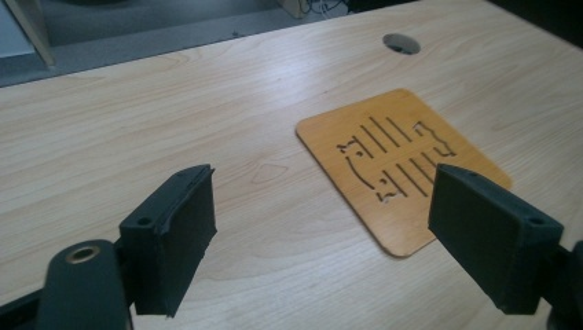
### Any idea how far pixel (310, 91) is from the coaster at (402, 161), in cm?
approx. 11.4 cm

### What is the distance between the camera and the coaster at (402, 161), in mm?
approx. 250 mm

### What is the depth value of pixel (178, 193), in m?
approx. 0.077 m

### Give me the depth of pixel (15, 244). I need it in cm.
approx. 18.0 cm

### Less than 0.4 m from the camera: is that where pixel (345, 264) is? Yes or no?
yes

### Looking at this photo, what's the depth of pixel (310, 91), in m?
approx. 0.299 m

